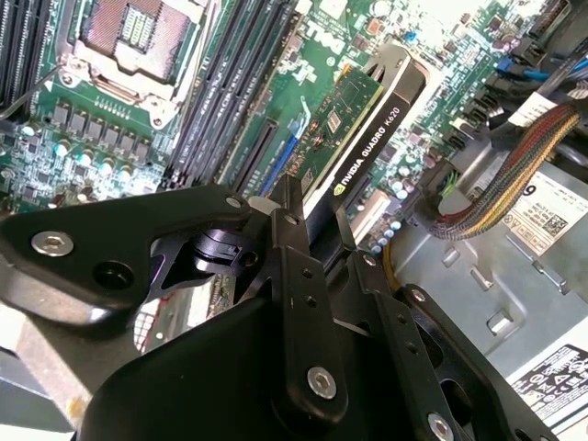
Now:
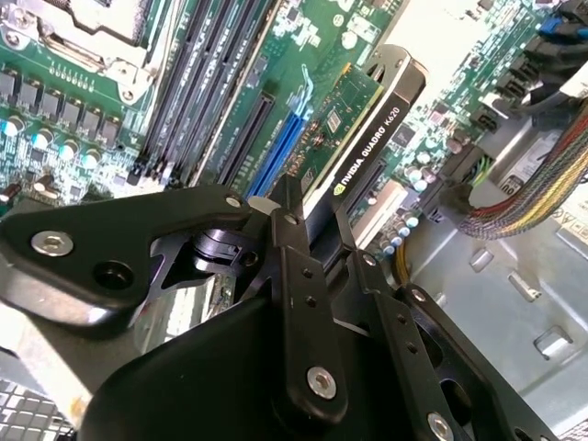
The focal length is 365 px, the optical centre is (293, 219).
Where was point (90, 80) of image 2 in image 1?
[127, 110]
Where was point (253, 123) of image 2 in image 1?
[260, 144]
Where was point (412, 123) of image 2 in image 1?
[393, 142]
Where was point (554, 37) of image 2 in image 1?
[507, 74]
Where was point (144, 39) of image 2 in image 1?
[172, 78]
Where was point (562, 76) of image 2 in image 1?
[516, 105]
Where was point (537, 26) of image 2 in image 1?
[495, 64]
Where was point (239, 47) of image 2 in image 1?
[249, 83]
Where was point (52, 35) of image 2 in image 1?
[99, 76]
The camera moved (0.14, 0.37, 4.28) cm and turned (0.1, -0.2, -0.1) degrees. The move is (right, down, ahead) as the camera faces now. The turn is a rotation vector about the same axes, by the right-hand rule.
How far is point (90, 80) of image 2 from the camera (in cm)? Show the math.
Match in image 1: (127, 110)
Lens distortion: small
Corrected for the turn = (127, 110) rotated by (-0.1, 0.2, 0.1) degrees = (129, 111)
Shift in x = 129 − 90 = 39 px
Pixels from centre = 129 − 293 = -164 px
Depth = (focal length × move right − pixels from centre × move ahead) / shift = (365 × 0.14 − (-164) × 4.28) / 39 = (51.1 − (-701.92)) / 39 = 753.02 / 39 = 19.3 cm
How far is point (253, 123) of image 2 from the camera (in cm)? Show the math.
Match in image 1: (260, 144)
Lens distortion: small
Corrected for the turn = (260, 144) rotated by (-0.1, 0.2, 0.1) degrees = (261, 145)
Shift in y = 145 − 123 = 22 px
Pixels from centre = 145 − 219 = -74 px
Depth = (focal length × move down − pixels from centre × move ahead) / shift = (365 × 0.37 − (-74) × 4.28) / 22 = (135.05 − (-316.72)) / 22 = 451.77 / 22 = 20.5 cm
